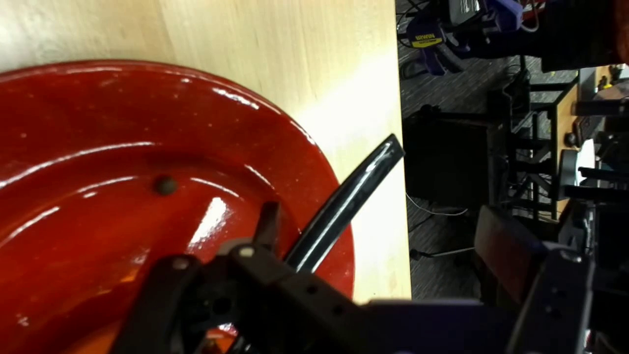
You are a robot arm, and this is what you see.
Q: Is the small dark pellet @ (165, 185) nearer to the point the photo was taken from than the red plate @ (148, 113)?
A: no
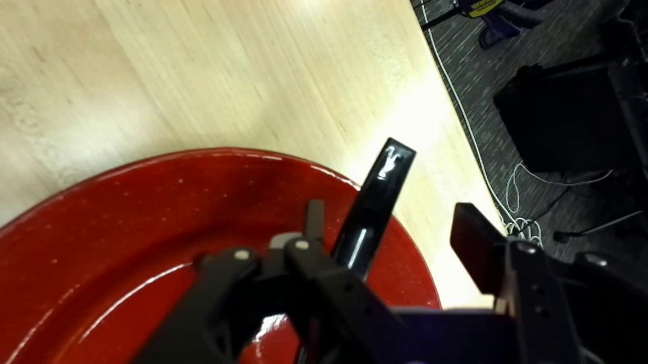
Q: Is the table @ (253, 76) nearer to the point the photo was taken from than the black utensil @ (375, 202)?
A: no
